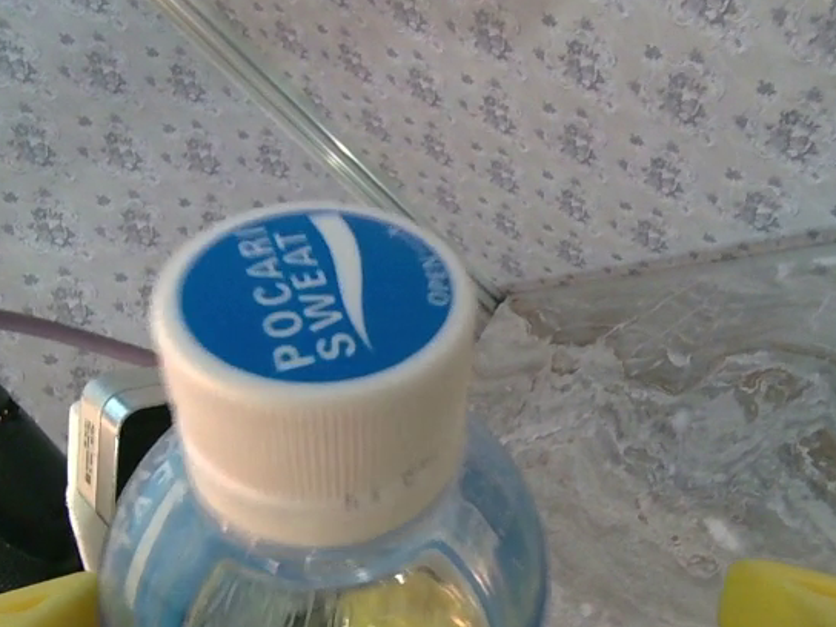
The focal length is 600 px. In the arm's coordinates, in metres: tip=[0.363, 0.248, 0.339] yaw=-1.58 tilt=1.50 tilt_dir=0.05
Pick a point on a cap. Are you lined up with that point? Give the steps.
Cap: pixel (312, 328)
Where the gripper would land if it went straight down: below the image
Gap right in the image ≈ 0.024 m
Gap up in the image ≈ -0.005 m, ignoring height (the point only appears above the landing spot because of the viewpoint)
Image right, in the arm's axes = (cos(yaw), sin(yaw)) = (cos(-1.58), sin(-1.58)) = (-0.009, -1.000)
Image up, in the arm's axes = (-sin(yaw), cos(yaw)) = (1.000, -0.009)
Move = gap right × image right + gap up × image up = 0.024 × (-0.009, -1.000) + (-0.005) × (1.000, -0.009) = (-0.005, -0.024) m
Goal = tip + move = (0.363, 0.248) + (-0.005, -0.024) = (0.358, 0.224) m
Distance to move = √((-0.005)² + (-0.024)²) = 0.025 m
Lined up (within 0.02 m)? 0.025 ≥ 0.02, so no
